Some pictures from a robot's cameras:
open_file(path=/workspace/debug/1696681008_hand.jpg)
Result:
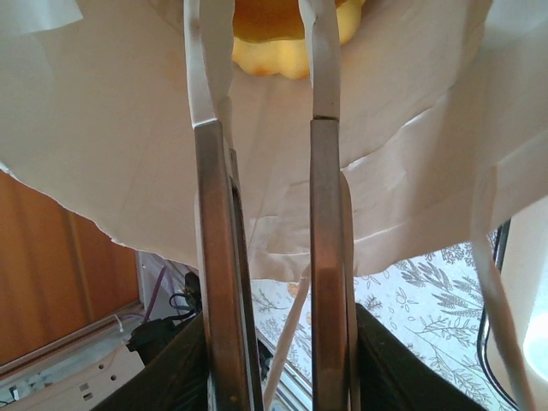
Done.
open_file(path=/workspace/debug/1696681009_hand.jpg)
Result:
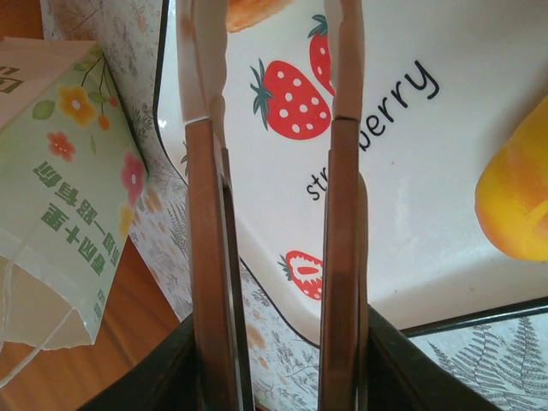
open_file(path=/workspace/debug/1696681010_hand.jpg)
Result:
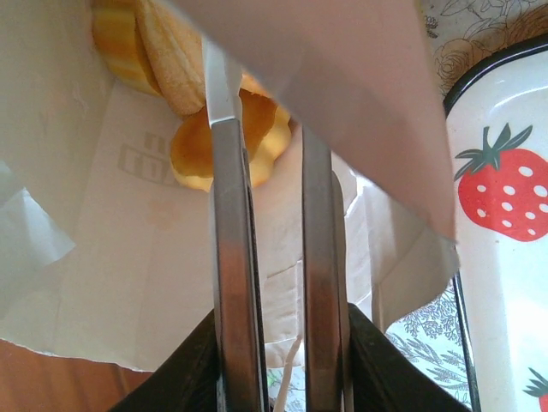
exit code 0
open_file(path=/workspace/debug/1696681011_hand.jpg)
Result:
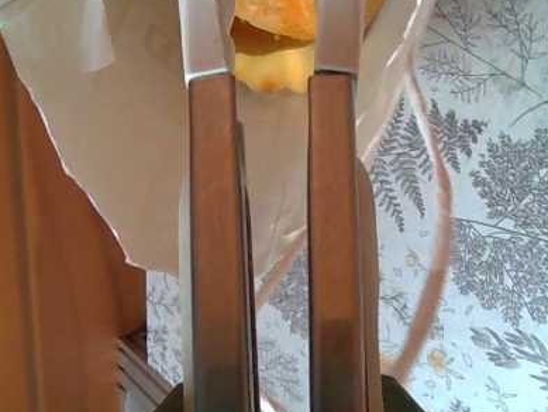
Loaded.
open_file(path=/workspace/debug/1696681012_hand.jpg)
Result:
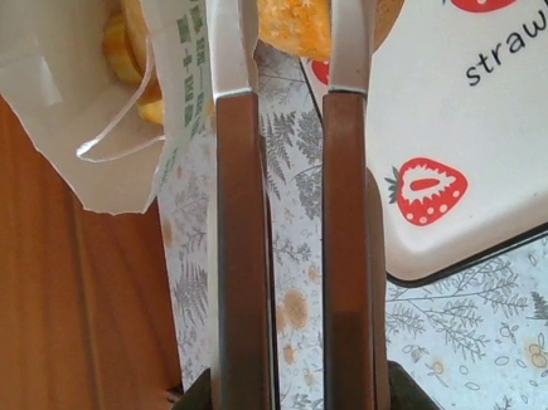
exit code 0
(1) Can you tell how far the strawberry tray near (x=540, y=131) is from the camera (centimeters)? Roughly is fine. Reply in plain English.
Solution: Around 26 centimetres.
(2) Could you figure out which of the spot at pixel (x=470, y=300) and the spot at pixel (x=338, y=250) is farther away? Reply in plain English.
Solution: The spot at pixel (x=470, y=300), it's more distant.
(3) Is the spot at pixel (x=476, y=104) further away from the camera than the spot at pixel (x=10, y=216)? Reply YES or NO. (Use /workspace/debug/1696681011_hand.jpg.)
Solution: NO
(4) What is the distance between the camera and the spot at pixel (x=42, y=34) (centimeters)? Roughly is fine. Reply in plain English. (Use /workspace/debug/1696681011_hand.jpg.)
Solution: It's 19 centimetres away.
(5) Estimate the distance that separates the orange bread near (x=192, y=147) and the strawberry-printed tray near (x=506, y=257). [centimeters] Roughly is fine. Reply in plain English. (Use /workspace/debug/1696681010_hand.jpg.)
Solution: About 20 centimetres apart.
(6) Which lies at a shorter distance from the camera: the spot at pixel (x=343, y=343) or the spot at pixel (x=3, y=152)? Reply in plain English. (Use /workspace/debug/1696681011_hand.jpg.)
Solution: The spot at pixel (x=343, y=343) is nearer.
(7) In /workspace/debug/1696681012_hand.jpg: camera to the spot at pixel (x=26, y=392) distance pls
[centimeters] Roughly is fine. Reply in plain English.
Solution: Looks like 74 centimetres.
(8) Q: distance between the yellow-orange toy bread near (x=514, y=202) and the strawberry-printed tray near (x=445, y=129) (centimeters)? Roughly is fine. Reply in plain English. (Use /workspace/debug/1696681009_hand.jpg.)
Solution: Close to 5 centimetres.
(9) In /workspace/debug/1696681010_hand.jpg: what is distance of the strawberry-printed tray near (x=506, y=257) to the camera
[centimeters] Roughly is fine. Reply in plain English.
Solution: 19 centimetres, roughly.
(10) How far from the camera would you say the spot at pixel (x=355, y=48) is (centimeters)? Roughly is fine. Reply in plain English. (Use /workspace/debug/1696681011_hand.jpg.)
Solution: Close to 8 centimetres.
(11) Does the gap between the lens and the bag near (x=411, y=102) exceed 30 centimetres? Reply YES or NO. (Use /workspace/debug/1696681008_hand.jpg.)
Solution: NO
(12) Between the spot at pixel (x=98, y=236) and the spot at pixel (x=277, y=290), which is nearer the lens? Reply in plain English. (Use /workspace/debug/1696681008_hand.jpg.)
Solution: The spot at pixel (x=277, y=290) is closer to the camera.
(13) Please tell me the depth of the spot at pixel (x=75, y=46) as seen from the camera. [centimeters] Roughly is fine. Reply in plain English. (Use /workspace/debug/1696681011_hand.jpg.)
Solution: Maybe 21 centimetres.
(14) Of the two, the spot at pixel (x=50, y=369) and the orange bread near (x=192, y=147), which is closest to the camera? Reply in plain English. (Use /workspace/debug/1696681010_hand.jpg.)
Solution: The orange bread near (x=192, y=147) is the nearer one.
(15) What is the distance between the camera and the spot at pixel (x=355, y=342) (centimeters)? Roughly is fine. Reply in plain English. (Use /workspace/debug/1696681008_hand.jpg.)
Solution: I'd estimate 7 centimetres.
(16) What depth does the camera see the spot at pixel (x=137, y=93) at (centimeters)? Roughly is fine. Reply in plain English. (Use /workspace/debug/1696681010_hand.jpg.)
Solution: Close to 25 centimetres.
